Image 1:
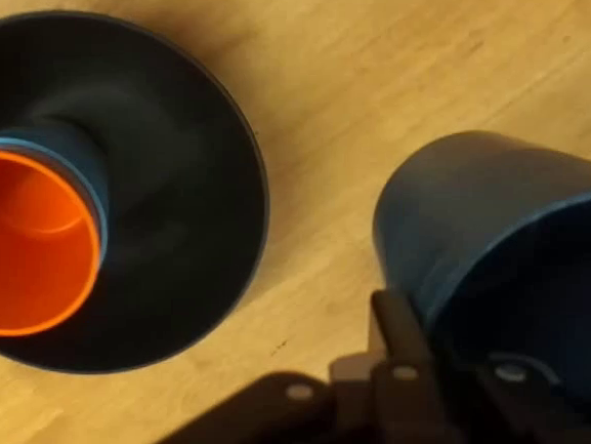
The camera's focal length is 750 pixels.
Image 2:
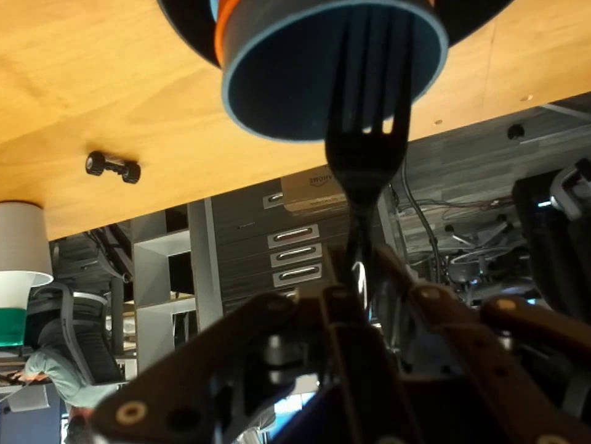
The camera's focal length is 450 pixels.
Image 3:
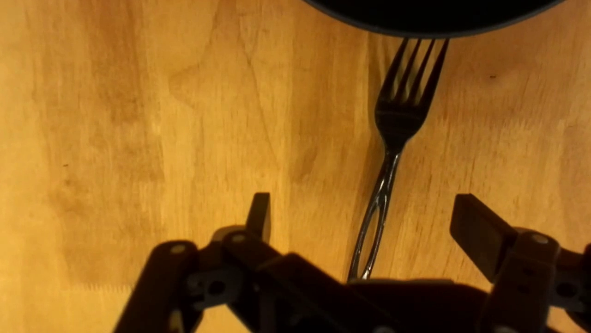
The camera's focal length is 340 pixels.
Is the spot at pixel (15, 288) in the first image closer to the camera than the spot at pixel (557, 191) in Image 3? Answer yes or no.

no

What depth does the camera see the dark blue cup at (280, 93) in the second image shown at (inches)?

7

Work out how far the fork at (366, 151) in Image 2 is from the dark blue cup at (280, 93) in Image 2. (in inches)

2

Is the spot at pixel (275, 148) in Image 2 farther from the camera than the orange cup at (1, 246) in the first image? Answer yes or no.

yes

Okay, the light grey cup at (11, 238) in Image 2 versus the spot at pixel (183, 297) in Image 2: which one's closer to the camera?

light grey cup at (11, 238) in Image 2

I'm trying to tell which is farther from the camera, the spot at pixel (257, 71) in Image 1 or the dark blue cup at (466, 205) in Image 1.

spot at pixel (257, 71) in Image 1

